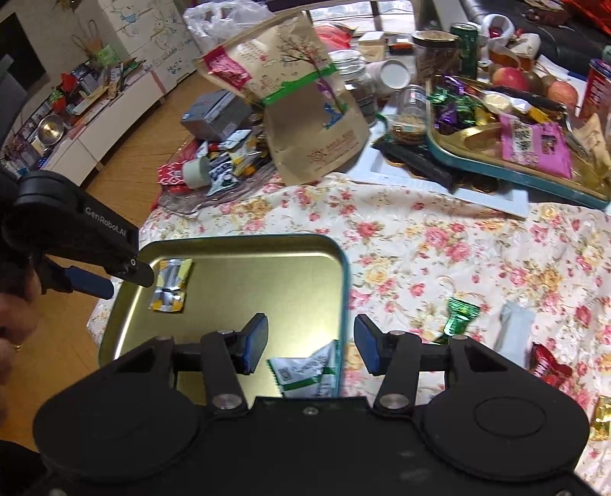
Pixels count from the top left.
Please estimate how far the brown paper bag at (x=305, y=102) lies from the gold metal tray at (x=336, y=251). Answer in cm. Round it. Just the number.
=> 20
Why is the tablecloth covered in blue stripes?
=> The tablecloth isn't striped; it has a floral pattern with pink and yellow flowers.
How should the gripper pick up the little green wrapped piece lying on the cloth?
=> Close the jaws gently around its middle so the wrapper doesn't tear and the contents aren't crushed.
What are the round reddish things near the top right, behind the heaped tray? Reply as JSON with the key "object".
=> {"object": "apples"}
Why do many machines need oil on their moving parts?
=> Oil reduces friction between the parts, so they run smoothly and wear out more slowly.
